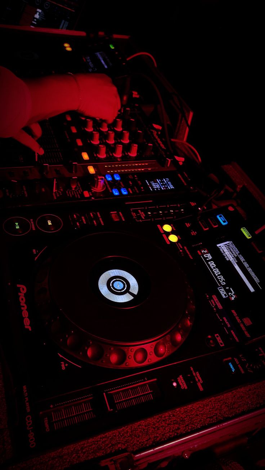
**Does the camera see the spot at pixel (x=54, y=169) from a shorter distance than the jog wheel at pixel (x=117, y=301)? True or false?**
false

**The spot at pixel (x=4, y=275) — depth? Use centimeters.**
approx. 47.6 centimeters

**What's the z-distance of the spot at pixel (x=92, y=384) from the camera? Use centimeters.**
approx. 43.3 centimeters

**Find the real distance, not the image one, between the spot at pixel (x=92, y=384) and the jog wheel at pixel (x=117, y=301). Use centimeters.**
approx. 10.9 centimeters

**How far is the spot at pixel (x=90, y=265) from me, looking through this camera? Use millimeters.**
approx. 504 millimeters

